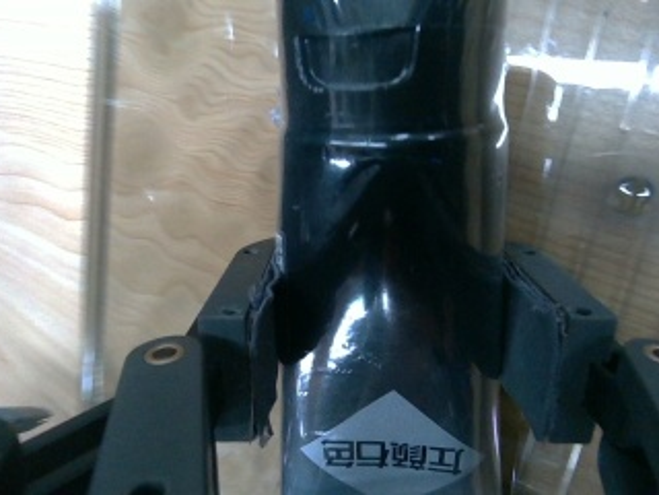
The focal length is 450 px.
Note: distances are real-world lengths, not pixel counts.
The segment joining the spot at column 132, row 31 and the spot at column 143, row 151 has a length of 0.046 metres.
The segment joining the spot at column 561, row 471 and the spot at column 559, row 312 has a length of 0.069 metres.
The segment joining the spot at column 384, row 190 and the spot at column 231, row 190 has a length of 0.099 metres.
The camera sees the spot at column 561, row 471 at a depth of 0.115 metres.
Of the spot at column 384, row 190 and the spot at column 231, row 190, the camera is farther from the spot at column 231, row 190.
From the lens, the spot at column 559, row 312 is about 0.071 metres away.
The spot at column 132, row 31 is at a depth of 0.178 metres.
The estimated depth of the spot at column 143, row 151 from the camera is 0.184 metres.
